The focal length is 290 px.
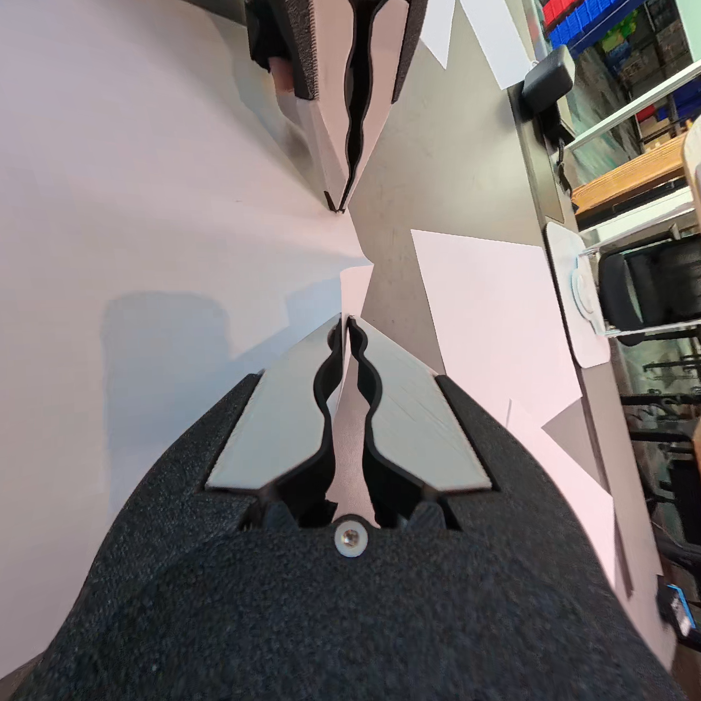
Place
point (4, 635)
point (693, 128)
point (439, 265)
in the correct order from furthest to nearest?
point (693, 128), point (439, 265), point (4, 635)

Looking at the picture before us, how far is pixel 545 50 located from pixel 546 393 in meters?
4.953

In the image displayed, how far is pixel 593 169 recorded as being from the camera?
3.629 metres

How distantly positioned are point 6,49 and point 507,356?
0.384 meters

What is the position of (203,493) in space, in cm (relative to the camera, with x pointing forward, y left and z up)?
(6.3, 3.1, -3.1)

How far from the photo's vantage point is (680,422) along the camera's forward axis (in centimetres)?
319.0

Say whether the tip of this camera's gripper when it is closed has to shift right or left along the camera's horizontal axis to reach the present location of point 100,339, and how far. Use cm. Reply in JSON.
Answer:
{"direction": "left", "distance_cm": 10.3}

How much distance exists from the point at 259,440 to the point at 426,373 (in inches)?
2.20

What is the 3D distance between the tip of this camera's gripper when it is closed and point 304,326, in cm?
3.8

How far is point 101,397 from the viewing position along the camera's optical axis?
0.387 feet

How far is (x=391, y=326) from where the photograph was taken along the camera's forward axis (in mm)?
220

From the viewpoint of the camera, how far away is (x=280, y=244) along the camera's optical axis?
0.178m

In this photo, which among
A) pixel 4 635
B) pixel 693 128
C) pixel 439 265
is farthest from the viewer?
pixel 693 128

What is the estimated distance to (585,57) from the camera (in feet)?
13.564

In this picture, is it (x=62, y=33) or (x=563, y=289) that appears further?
(x=563, y=289)

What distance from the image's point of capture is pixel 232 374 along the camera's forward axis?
0.488 ft

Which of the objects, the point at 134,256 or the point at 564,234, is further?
the point at 564,234

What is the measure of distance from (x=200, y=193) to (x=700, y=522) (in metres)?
2.049

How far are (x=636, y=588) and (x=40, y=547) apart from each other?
0.646m

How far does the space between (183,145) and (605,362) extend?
0.621m

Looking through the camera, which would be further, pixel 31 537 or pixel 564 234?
pixel 564 234

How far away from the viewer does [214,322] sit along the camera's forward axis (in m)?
0.148

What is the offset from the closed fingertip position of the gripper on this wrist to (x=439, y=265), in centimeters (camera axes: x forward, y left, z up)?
(11.7, -8.1, 6.3)

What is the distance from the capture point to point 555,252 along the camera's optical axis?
439mm

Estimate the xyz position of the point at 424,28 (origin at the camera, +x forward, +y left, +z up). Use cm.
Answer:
(33.0, -8.3, 36.1)

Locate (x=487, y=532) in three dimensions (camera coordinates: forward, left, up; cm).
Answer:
(5.6, -2.6, -3.5)

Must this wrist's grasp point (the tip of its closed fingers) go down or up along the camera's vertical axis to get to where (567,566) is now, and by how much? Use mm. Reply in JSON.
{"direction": "down", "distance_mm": 53}
